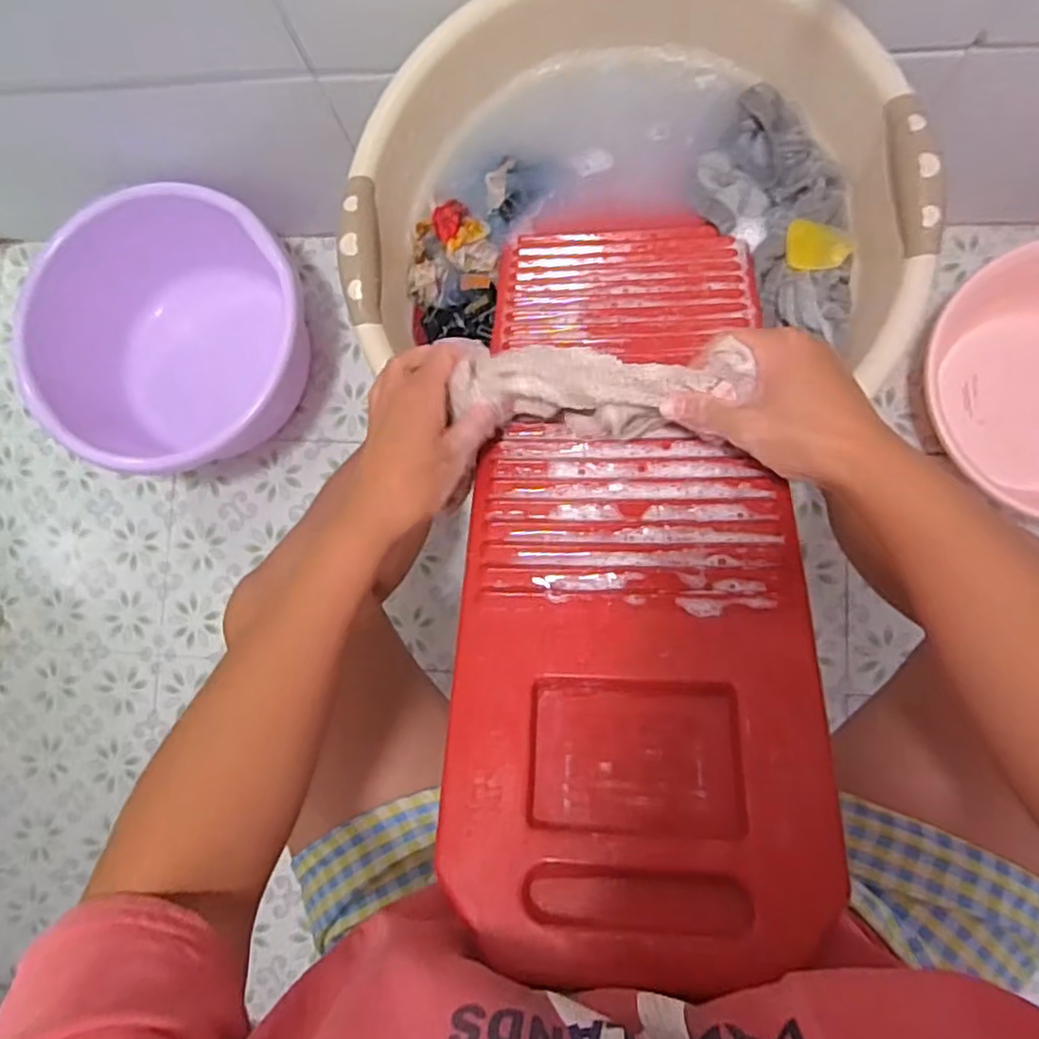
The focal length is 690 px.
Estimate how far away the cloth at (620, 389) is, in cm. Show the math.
Edge pixels: (447, 391), (753, 385)
Physical size ~ 18.7 cm
Size in pixels = sqrt((753 - 447)**2 + (391 - 385)**2) = 306 px
Distance from the camera = focal length * physical size / size in pixels = 690 * 18.7 / 306 = 42.2 cm
